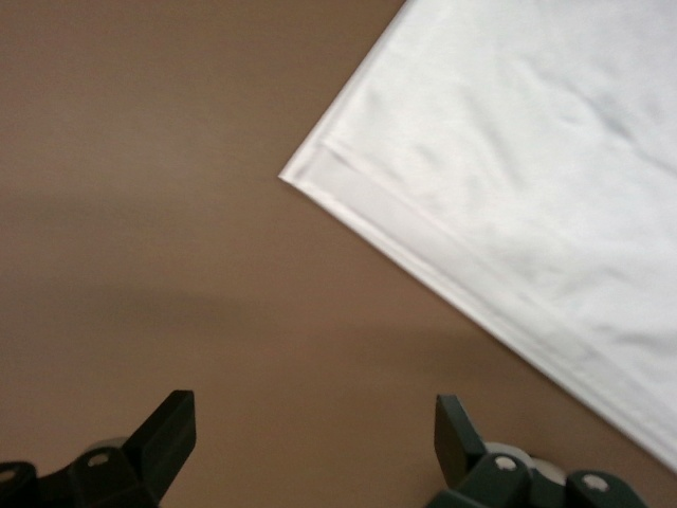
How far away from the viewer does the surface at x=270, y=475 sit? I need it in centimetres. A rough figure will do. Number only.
37
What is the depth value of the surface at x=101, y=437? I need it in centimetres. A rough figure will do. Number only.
37
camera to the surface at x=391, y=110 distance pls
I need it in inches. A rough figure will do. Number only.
13
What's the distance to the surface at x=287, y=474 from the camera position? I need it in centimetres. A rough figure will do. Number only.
37
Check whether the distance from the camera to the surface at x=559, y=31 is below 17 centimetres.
no
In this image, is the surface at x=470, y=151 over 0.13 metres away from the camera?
yes
